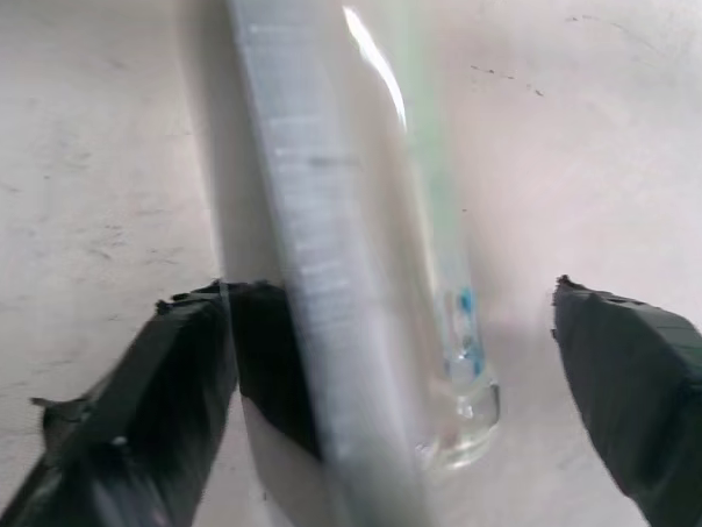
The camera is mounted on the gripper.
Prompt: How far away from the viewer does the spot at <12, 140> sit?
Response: 9.2 centimetres.

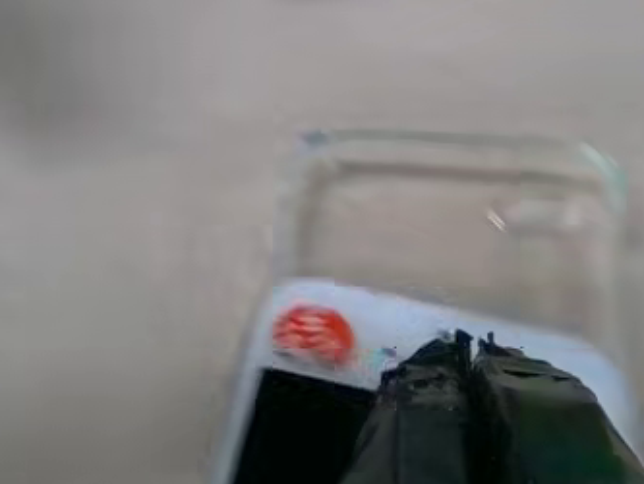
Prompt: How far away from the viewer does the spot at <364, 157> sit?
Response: 13.8 centimetres.

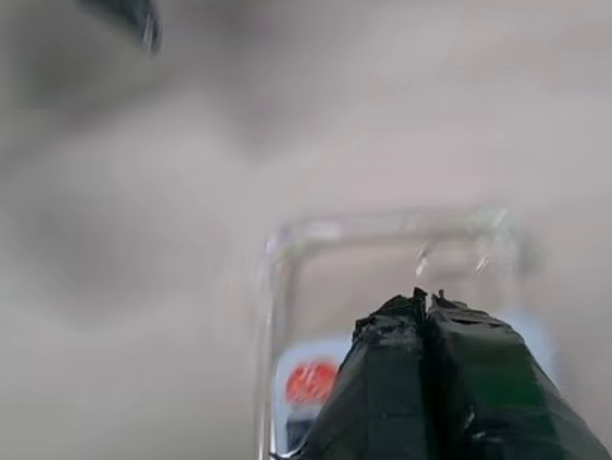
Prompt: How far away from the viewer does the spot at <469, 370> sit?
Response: 6.6 centimetres.

